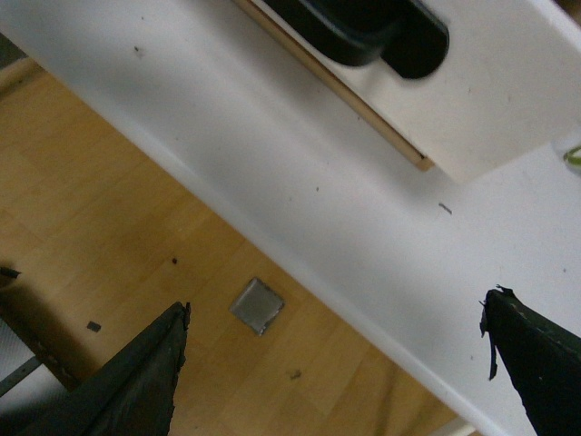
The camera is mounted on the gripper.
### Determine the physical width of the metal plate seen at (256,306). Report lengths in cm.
12.2 cm.

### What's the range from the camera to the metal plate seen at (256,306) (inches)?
41.5 in.

